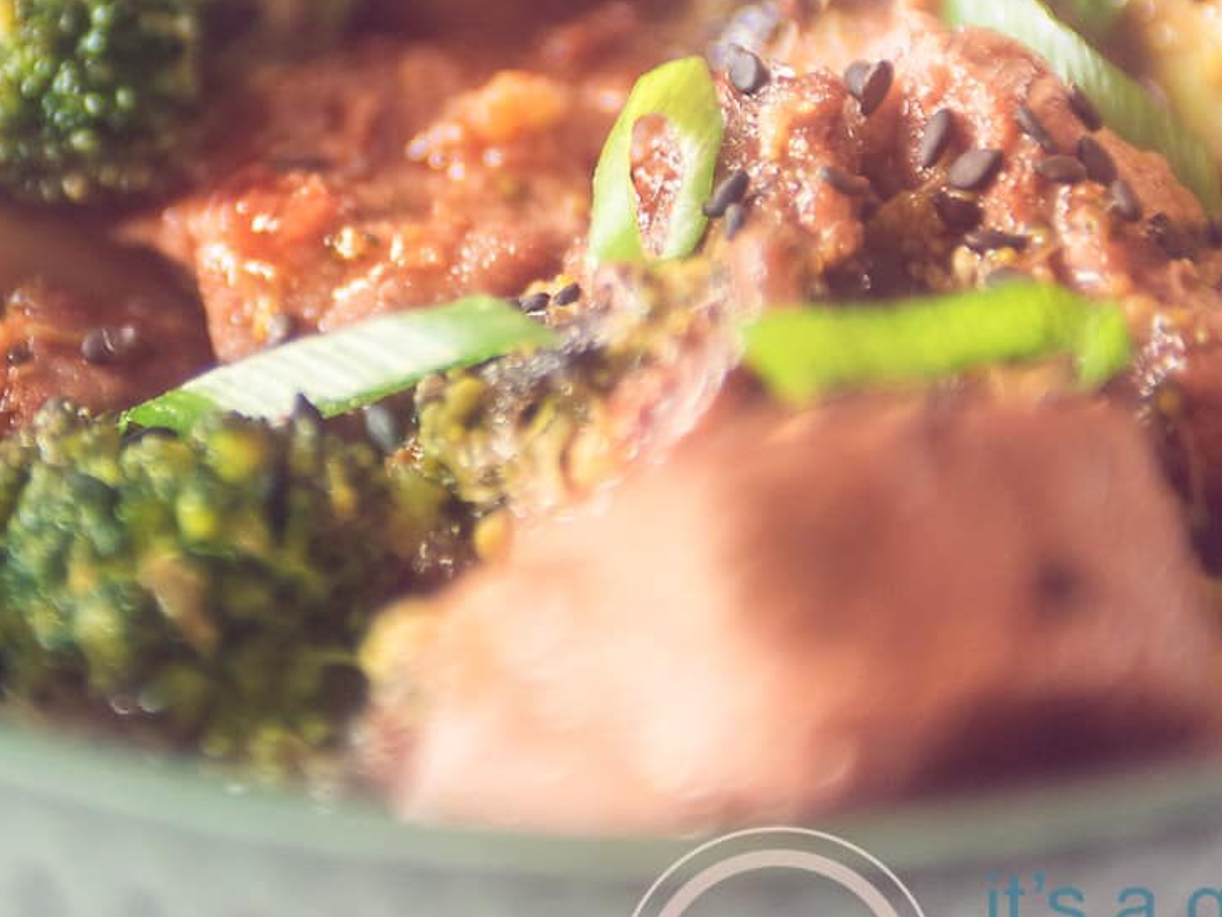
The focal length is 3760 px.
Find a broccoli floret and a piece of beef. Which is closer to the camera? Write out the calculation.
Broccoli floret: at (122, 577), depth ≈ 20.7 cm
Piece of beef: at (816, 627), depth ≈ 18.4 cm
Compare the depths: 18.4 < 20.7
Closer to the camera: piece of beef
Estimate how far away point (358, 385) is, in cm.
22.5
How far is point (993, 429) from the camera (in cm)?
19.3
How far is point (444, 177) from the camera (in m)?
0.28
